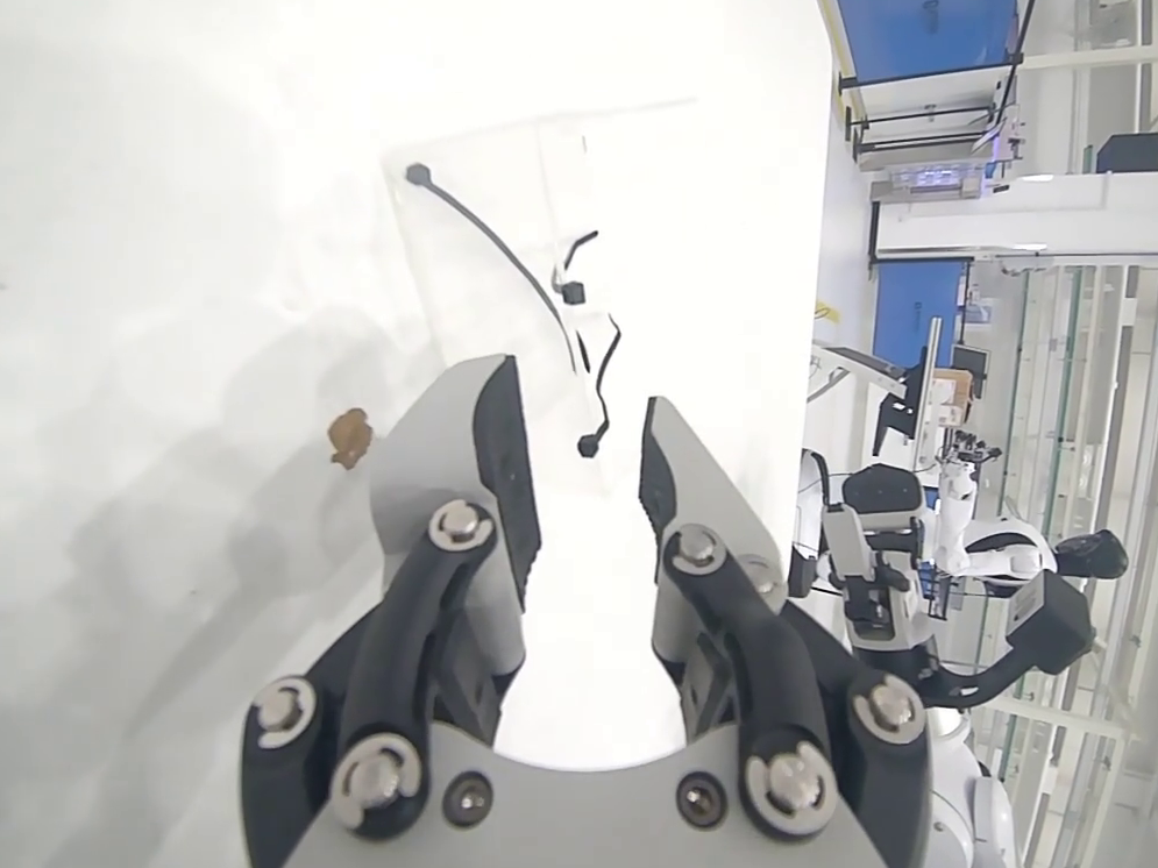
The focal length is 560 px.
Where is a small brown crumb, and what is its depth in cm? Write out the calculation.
Position in the image: (349, 435)
Opposite edges: (332, 461), (365, 413)
Size in pixels = √((365 - 332)² + (461 - 413)²) = 58 px
Real size ≈ 1.4 cm
Depth = focal length · real size / size in pixels = 560 · 1.4 / 58 = 13.5 cm
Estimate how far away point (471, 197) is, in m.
0.158
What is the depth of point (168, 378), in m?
0.097
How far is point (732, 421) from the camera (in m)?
0.396
